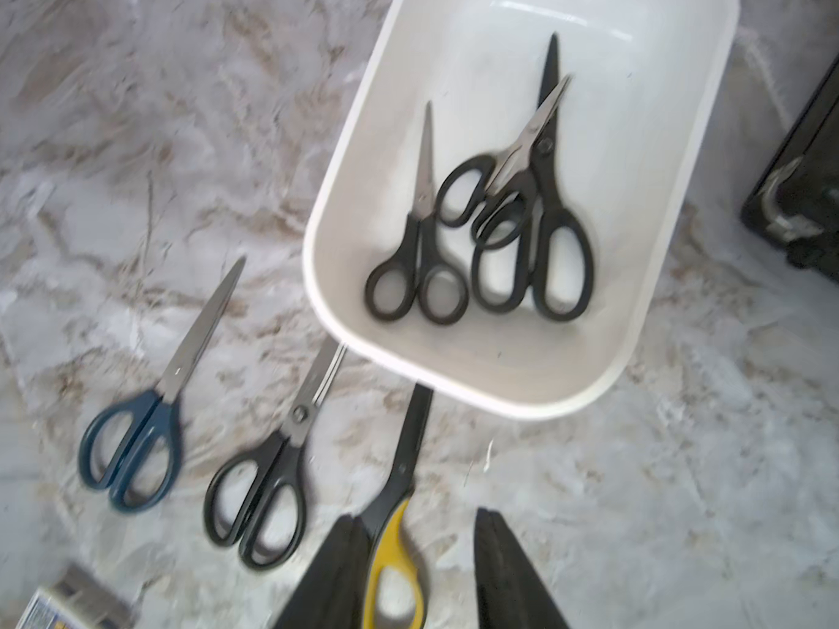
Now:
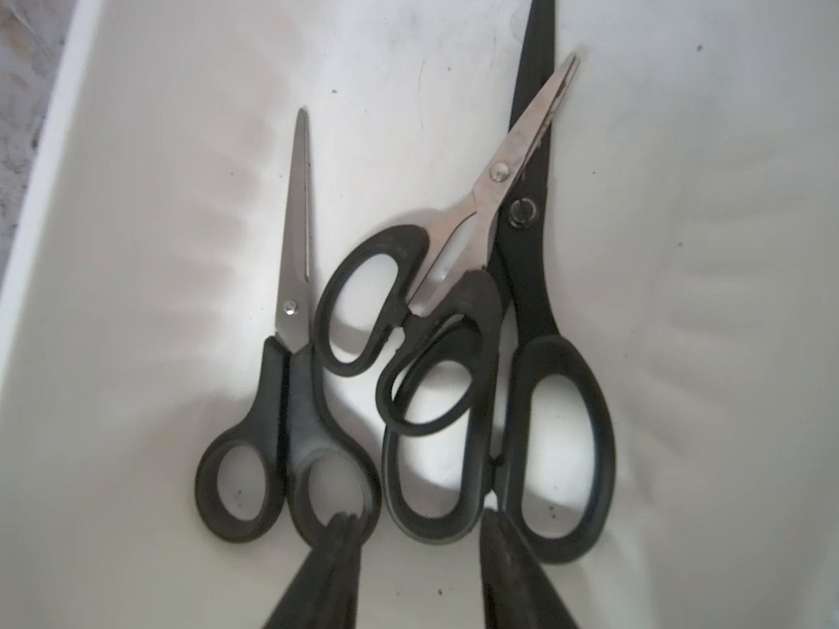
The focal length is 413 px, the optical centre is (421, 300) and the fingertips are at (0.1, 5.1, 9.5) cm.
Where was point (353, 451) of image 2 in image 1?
[454, 270]
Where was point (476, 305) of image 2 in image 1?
[523, 188]
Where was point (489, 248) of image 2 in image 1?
[527, 163]
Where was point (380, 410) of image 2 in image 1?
[470, 244]
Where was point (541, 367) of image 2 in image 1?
[554, 224]
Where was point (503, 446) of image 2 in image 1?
[535, 265]
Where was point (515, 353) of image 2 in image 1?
[541, 217]
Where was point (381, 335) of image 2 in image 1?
[471, 207]
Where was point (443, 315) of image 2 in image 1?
[504, 195]
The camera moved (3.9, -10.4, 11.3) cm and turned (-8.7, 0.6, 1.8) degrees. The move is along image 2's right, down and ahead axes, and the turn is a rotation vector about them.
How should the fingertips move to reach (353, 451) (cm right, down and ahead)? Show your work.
Same point in image 1: (454, 270)
Lens distortion: small
Without the rotation = (454, 270) rotated by (8.7, -0.6, -1.8) degrees = (448, 205)
Parallax in y = 205 - 451 = -246 px
Pixels from centre = 205 - 300 = -95 px
Depth = (focal length * move down - pixels from centre * move ahead) / parallax = (413 * (-10.4) - (-95) * 11.3) / (-246) = (-4295.2 - (-1073.5)) / (-246) = -3221.7 / (-246) = 13.1 cm
Right of the camera: about -2.1 cm
Down from the camera: about 4.5 cm
From the fingertips = (right, down, depth) - fingertips = (-2.1, 4.5, 13.1) - (0.1, 5.1, 9.5) = (-2.2, -0.6, 3.6) cm
If I closed now, would that point be between the fingertips? no
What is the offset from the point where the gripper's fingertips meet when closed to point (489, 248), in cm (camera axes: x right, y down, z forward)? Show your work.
Same point in image 1: (527, 163)
Lens distortion: small, but non-square pixels can throw off triangulation
Depth by eye: about 13.2 cm
Right of the camera: about 2.2 cm
Down from the camera: about -1.5 cm
From the fingertips = (right, down, depth) - fingertips = (2.2, -1.5, 13.2) - (0.1, 5.1, 9.5) = (2.1, -6.6, 3.7) cm
If I closed now, would that point be between the fingertips? no
